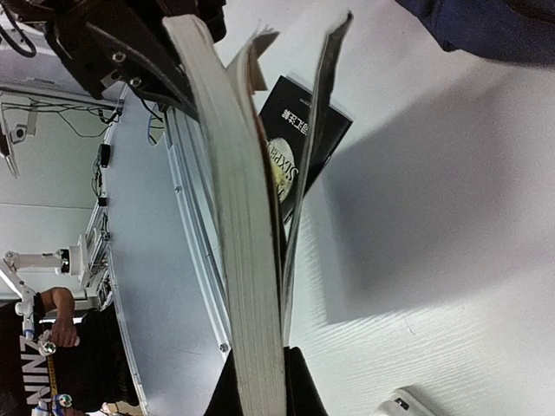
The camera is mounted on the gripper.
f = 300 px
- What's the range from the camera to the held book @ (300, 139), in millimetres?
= 295
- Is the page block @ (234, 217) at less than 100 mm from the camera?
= yes
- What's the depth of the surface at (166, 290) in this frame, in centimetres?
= 47.4
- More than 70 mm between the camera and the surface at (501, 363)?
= yes
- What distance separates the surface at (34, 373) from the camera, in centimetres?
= 67.5
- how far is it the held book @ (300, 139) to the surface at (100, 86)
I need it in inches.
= 7.7
